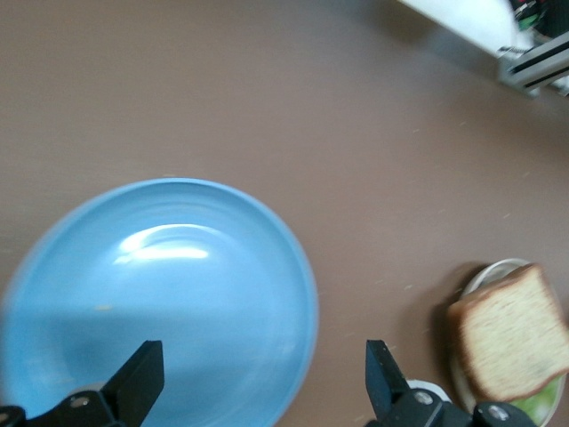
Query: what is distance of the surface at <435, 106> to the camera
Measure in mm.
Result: It's 412 millimetres away.
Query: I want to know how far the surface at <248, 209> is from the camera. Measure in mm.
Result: It's 266 millimetres away.
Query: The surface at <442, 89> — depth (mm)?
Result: 421 millimetres or so.
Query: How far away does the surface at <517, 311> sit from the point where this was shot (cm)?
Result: It's roughly 36.4 centimetres from the lens.
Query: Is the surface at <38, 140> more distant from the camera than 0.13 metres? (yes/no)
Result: yes
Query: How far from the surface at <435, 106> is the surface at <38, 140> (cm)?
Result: It's about 39.8 centimetres.
